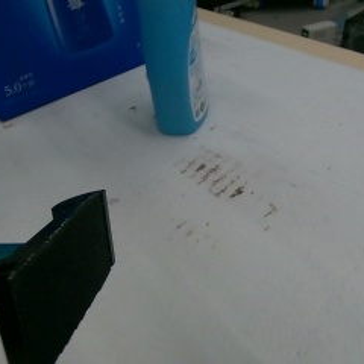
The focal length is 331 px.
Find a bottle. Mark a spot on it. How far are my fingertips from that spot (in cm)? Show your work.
Where the fingertips would meet: at (254, 200), depth: about 11.2 cm
Bottle: at (172, 64), depth: about 28.1 cm
Ahead = object depth - fingertip depth = 28.1 - 11.2 = 16.9 cm
Right of the fingertips: about -5.7 cm
Down from the fingertips: about -10.6 cm
Distance = sqrt(ahead^2 + right^2 + down^2) = sqrt(16.9^2 + (-5.7)^2 + (-10.6)^2) = 20.7 cm
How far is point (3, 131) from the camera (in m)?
0.352
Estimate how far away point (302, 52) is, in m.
0.493
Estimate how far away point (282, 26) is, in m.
2.377
